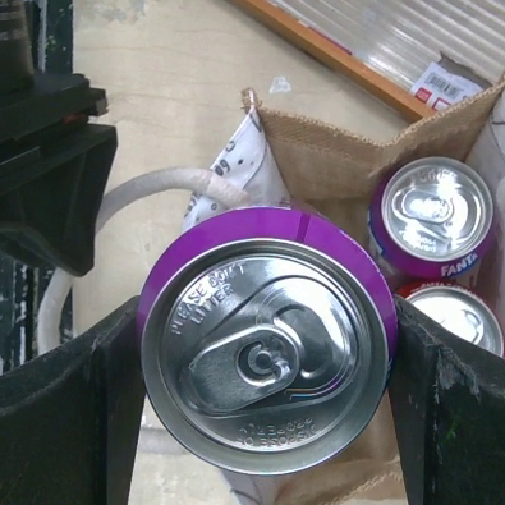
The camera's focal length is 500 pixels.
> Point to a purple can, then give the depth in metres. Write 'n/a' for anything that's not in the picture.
436,214, 0.249 m
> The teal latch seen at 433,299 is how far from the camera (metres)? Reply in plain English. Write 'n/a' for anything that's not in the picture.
n/a
